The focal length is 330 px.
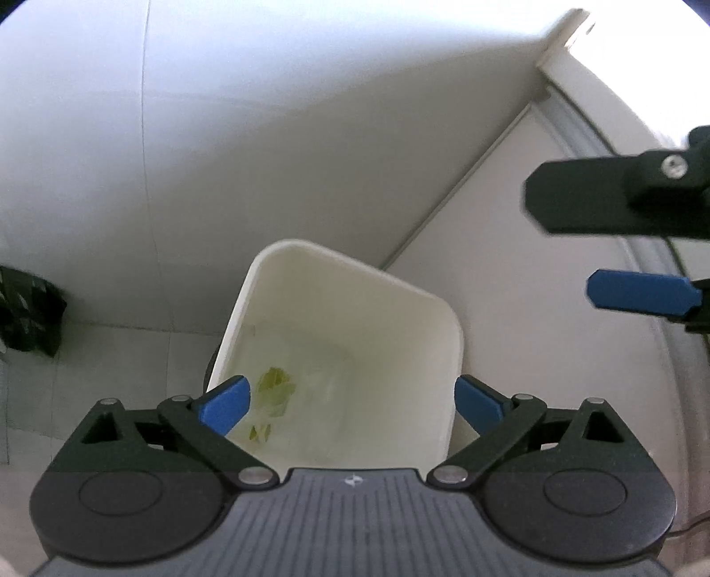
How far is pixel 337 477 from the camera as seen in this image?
0.190ft

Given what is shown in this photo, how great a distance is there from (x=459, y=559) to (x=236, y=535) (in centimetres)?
3.6

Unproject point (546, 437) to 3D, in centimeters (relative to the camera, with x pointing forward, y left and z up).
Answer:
(7.8, -5.6, -4.1)

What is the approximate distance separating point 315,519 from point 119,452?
0.049 meters

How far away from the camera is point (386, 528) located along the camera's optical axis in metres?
0.044

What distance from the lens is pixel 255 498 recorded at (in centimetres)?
5.1

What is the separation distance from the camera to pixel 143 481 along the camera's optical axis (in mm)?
48

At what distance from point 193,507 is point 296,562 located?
2.2 centimetres

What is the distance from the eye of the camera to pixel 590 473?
0.048 meters

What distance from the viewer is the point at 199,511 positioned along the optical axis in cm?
4.5

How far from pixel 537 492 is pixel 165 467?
0.075 m

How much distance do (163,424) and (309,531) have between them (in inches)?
2.21

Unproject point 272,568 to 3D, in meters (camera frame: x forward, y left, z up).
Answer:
(0.035, 0.013, -0.041)

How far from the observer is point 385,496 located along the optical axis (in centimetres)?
5.2

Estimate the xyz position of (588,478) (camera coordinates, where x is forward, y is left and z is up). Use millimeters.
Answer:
(46, -48, -37)

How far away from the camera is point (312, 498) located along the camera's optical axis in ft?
0.169

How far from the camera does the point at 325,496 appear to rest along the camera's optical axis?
0.052m
